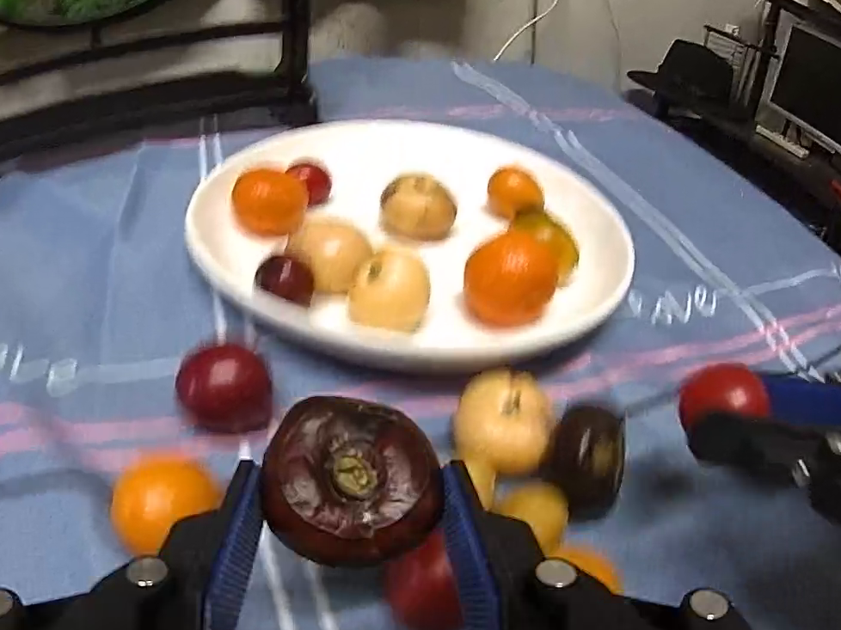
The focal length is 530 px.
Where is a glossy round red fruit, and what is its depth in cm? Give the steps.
Position in the image: (222, 379)
Edge pixels: (175, 388), (272, 388)
Apparent span = 272 - 175 = 97 px
Actual span ≈ 3.7 cm
Depth = focal length × actual span / apparent span = 530 × 3.7 / 97 = 20.2 cm
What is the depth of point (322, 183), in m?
0.328
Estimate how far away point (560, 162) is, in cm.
39.9
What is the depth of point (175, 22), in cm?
88.0
